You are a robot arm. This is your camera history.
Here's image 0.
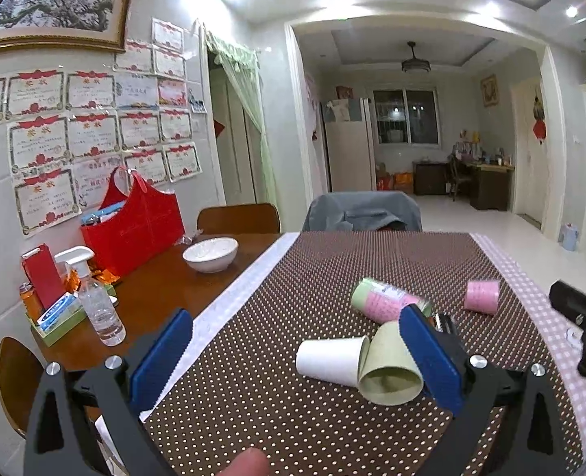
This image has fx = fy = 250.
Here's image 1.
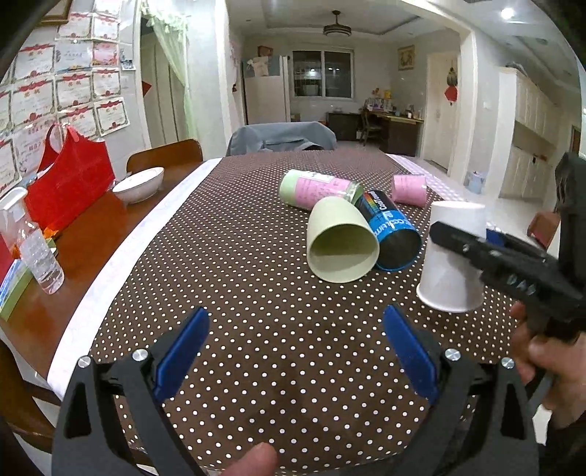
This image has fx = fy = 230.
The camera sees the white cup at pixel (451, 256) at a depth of 14.3 cm.
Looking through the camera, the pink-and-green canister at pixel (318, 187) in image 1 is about 33.8 cm away.
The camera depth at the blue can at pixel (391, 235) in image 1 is 23.5 cm.
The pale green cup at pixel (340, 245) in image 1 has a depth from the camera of 29.0 cm.
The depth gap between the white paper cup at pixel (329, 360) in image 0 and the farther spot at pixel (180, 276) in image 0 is 38.0 cm.
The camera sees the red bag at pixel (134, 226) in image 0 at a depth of 74.3 cm.
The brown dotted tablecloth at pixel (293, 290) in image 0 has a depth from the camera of 53.4 cm.
